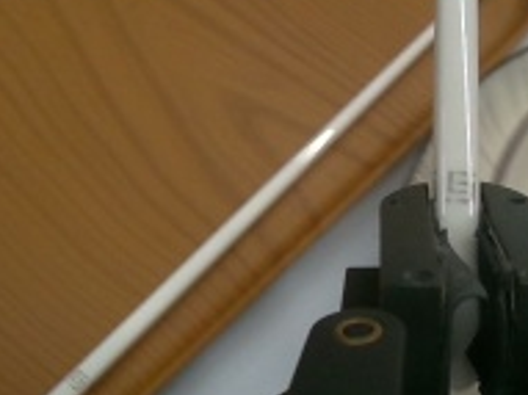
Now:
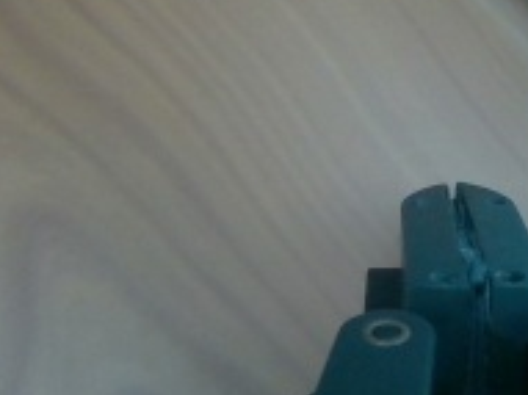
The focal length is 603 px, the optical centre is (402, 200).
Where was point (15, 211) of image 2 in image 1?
out of view
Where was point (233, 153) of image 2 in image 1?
out of view
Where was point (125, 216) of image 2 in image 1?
out of view
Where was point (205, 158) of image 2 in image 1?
out of view
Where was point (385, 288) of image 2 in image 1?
on the gripper
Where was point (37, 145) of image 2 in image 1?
out of view
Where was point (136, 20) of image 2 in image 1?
out of view
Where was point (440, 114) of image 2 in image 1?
out of view
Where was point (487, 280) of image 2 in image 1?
on the gripper
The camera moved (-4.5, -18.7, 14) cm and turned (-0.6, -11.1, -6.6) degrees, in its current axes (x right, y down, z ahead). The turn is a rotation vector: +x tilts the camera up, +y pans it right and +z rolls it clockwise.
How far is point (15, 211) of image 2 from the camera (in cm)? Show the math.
Same point in image 1: out of view, so can't triangulate
Depth ≈ 13.6 cm
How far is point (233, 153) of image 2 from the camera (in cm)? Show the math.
Same point in image 1: out of view, so can't triangulate
Depth ≈ 13.7 cm
